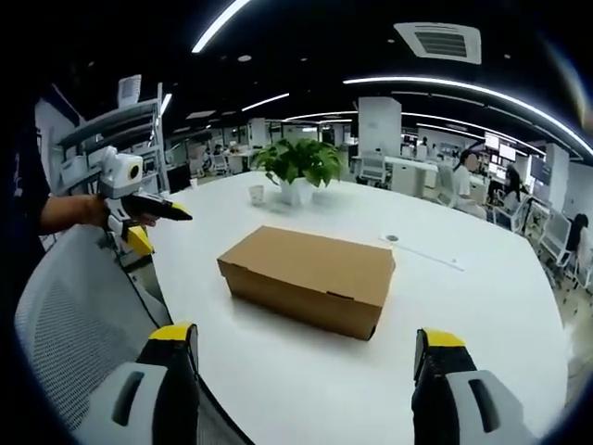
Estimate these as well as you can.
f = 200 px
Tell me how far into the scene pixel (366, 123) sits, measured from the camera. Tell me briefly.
From the lens, pixel (366, 123) is about 4.610 metres away.

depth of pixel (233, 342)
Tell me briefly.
Pixel (233, 342) is at a depth of 0.277 metres.

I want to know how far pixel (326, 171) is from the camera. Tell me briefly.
The depth of pixel (326, 171) is 0.773 metres.

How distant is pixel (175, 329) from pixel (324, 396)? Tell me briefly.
The 3D distance between pixel (324, 396) and pixel (175, 329) comes to 0.222 metres.

